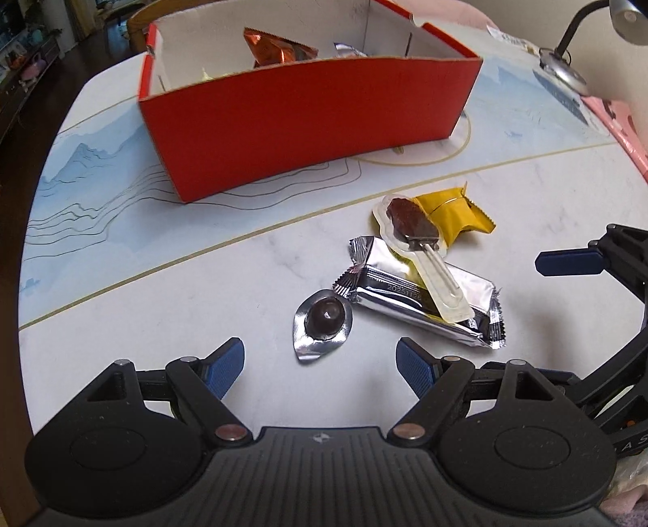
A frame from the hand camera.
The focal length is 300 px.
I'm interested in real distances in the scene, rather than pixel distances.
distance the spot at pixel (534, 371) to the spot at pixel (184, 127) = 22.0 cm
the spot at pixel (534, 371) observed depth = 7.9 cm
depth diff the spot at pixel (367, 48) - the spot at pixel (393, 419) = 16.5 cm
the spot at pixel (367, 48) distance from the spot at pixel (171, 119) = 32.6 cm
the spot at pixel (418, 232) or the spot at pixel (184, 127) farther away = the spot at pixel (418, 232)
